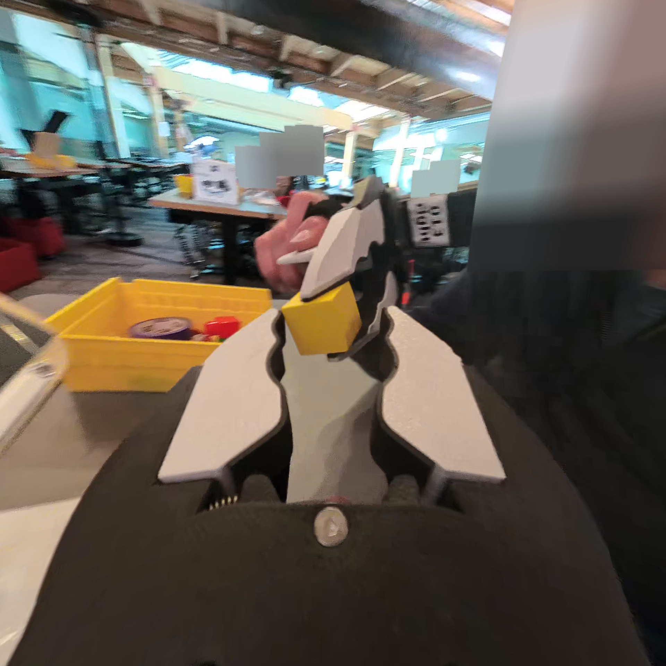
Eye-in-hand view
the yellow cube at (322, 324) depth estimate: 5 in
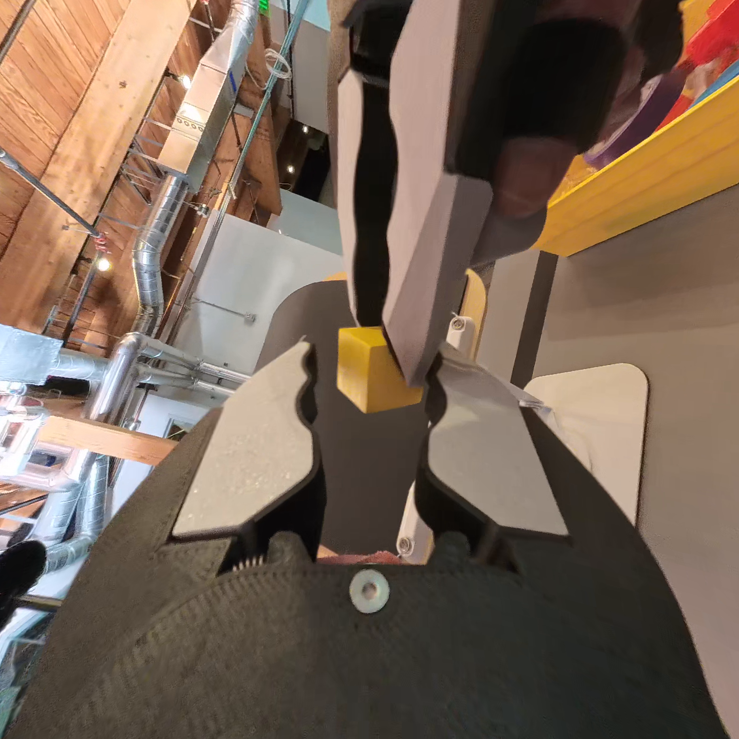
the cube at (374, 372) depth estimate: 4 in
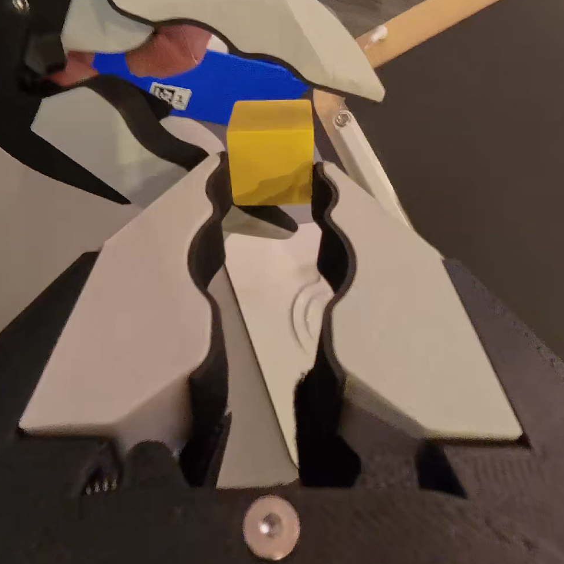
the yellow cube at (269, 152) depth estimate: 5 in
